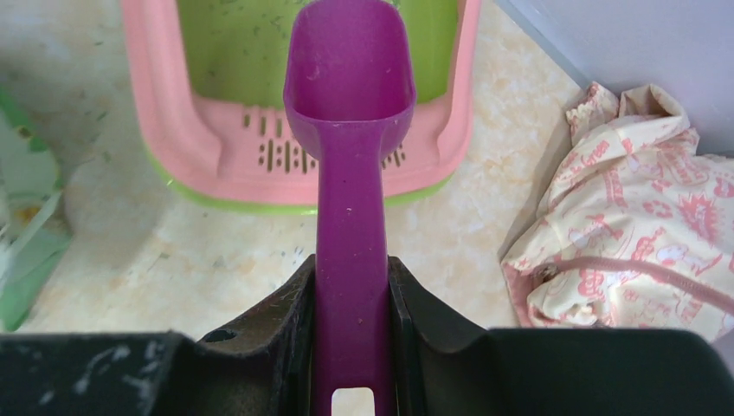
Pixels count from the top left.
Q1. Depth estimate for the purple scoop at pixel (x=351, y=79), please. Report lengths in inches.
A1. 6.9 inches

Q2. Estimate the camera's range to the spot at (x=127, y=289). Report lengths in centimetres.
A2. 33.8 centimetres

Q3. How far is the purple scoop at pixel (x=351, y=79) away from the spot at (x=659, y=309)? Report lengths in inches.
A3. 17.7 inches

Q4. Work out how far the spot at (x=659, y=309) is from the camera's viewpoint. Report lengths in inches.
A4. 16.4 inches

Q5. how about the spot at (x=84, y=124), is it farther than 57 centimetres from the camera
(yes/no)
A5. no

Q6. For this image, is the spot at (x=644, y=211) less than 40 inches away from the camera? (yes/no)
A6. yes

